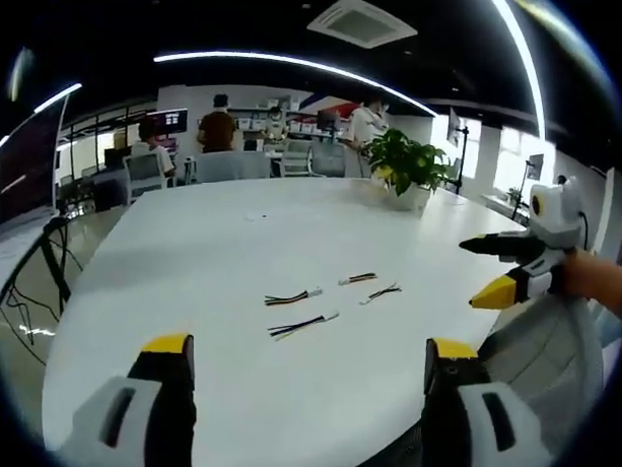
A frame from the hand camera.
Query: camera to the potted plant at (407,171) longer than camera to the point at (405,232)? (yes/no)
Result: yes
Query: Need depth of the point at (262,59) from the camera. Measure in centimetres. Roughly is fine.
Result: Somewhere near 353 cm.
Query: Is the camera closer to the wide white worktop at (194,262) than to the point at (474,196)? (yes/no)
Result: yes
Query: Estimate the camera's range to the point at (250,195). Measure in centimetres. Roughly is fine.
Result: 84 cm.
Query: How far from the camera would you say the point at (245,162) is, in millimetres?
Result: 1236 mm or so.
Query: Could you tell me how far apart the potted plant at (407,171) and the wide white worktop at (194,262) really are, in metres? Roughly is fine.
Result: About 0.76 m.
